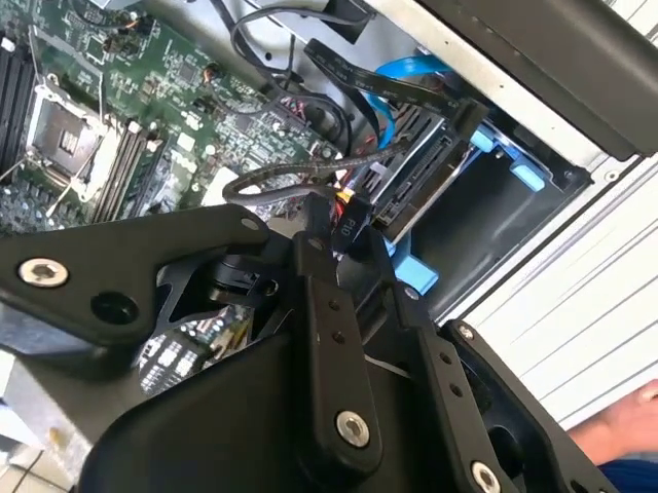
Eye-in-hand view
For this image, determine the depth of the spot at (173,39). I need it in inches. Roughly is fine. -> 13 in.
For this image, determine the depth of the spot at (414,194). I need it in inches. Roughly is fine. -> 8 in.
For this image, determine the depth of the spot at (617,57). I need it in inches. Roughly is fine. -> 6 in.
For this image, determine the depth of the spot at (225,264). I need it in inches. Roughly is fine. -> 4 in.
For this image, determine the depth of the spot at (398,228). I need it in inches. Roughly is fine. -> 9 in.
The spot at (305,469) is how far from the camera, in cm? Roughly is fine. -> 6 cm.
